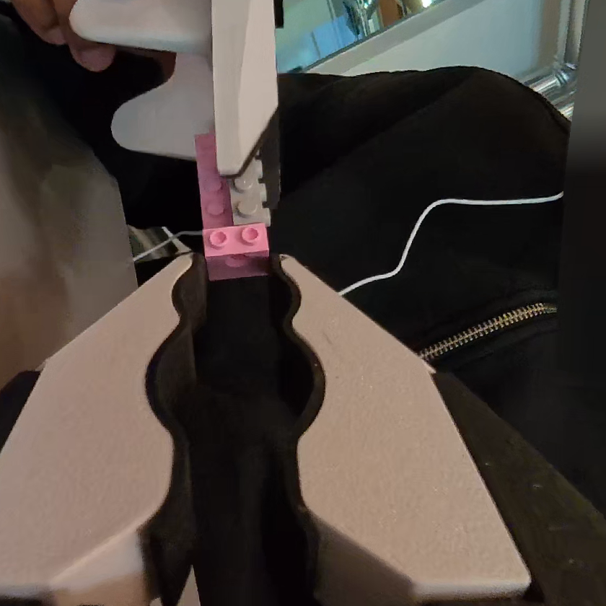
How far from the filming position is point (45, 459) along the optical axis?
75 mm

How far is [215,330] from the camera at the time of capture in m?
0.30

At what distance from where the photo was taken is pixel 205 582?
0.23 metres

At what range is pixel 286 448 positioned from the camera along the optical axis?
0.886 ft

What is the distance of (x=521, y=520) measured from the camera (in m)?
0.07

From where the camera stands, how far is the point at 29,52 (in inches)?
11.74

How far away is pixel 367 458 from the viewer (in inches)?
3.15

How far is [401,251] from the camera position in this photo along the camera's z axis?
1.023ft
